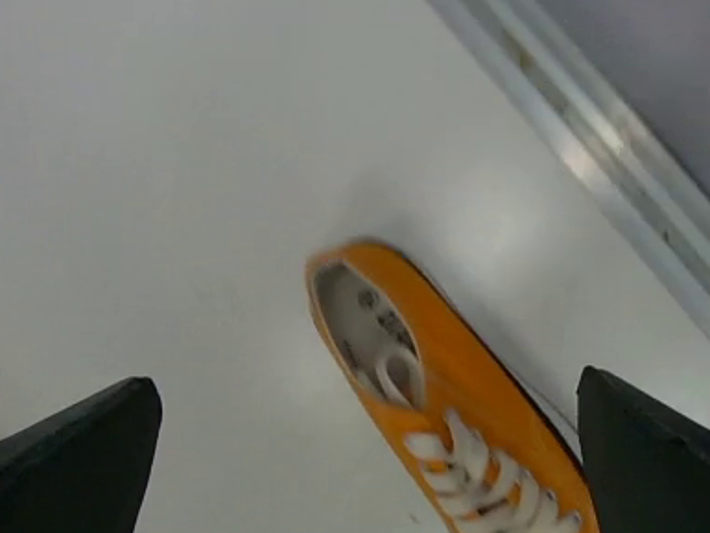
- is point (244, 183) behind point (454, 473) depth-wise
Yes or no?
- Yes
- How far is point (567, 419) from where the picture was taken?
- 16.3in
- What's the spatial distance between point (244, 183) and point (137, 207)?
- 3.0in
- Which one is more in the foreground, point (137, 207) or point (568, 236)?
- Point (568, 236)
